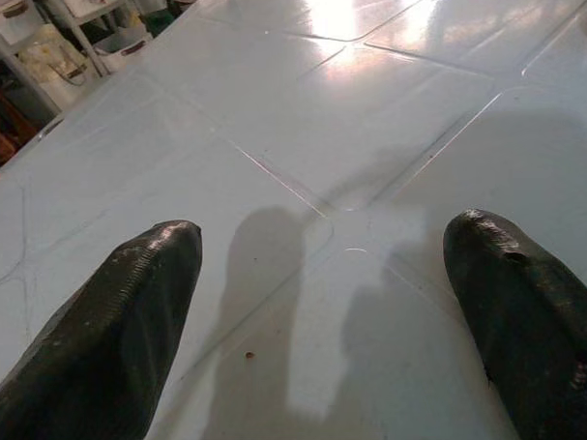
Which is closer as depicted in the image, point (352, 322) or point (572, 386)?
point (572, 386)

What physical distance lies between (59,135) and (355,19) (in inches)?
9.79

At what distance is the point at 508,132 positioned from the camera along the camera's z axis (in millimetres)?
140

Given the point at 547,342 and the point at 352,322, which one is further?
the point at 352,322

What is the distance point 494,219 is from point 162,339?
7.6 cm

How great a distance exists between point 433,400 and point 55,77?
4.553 ft

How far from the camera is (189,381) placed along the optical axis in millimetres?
110

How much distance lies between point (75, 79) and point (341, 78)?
125.8cm

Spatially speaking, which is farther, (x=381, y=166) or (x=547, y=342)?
(x=381, y=166)

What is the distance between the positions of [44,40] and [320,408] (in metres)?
1.405

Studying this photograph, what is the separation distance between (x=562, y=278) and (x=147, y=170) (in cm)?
19.9

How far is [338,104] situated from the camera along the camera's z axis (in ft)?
0.653

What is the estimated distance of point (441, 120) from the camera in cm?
15.9

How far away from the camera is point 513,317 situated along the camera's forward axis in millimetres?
72

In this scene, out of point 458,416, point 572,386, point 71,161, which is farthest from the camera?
point 71,161

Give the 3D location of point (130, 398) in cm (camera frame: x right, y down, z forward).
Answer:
(-2.7, 3.0, 6.5)

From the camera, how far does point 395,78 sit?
0.199 metres

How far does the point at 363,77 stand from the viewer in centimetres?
21.3

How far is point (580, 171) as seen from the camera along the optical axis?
0.383 ft

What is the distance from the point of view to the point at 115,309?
0.064 metres

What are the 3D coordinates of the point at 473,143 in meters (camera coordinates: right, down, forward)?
(0.066, -0.028, 0.142)

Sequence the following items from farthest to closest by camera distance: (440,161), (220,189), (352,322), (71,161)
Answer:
(71,161)
(220,189)
(440,161)
(352,322)

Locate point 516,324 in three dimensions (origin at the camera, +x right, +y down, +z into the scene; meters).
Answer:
(0.041, 0.019, 0.071)
